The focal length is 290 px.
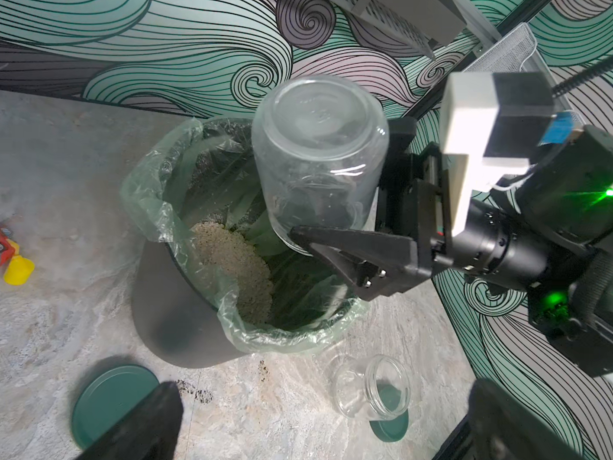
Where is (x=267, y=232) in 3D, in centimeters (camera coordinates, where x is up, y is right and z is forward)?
(-0.3, -5.3, 40.8)

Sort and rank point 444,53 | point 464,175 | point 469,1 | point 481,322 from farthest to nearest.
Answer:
point 481,322 > point 444,53 > point 469,1 > point 464,175

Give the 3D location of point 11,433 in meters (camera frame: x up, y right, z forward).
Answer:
(-0.182, -0.282, 0.301)

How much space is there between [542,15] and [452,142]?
72.8 centimetres

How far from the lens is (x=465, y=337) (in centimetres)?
77.9

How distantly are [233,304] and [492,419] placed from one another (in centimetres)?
15.4

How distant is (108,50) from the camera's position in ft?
1.463

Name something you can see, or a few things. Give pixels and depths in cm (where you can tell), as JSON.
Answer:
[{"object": "oatmeal", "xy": [230, 269]}, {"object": "jar", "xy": [320, 157], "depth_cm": 15.6}, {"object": "bin", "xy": [166, 310]}]

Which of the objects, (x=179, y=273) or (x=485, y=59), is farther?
(x=485, y=59)

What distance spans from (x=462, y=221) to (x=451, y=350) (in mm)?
627

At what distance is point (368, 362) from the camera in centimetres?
54.6

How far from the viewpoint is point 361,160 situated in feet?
0.518

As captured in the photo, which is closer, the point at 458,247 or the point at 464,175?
the point at 464,175

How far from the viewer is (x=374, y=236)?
0.593ft

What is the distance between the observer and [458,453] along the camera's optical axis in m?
0.560

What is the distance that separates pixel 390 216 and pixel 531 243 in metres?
0.106

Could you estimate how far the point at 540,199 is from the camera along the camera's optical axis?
189 millimetres

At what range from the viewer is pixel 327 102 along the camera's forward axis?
0.567ft
